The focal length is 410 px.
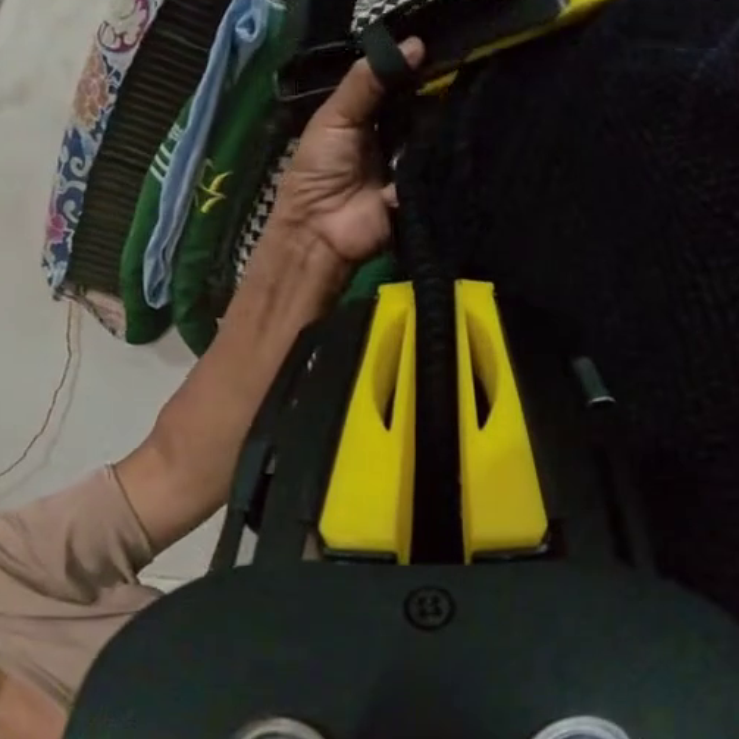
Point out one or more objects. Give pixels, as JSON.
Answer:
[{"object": "person", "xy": [35, 578]}]

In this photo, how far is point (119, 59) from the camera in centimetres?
79.5

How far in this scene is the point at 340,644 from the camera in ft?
0.16

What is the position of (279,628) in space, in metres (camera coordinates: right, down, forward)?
(-0.013, 0.035, 0.052)

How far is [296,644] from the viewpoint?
50mm

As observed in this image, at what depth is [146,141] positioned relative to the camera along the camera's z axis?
0.97 m

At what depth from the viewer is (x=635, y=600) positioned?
0.04 m

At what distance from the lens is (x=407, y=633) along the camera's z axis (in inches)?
1.93

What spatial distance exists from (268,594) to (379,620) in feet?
0.05

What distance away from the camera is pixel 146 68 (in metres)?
0.83

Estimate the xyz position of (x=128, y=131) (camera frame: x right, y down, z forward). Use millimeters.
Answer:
(-706, -616, 938)

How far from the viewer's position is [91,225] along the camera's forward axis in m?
1.10
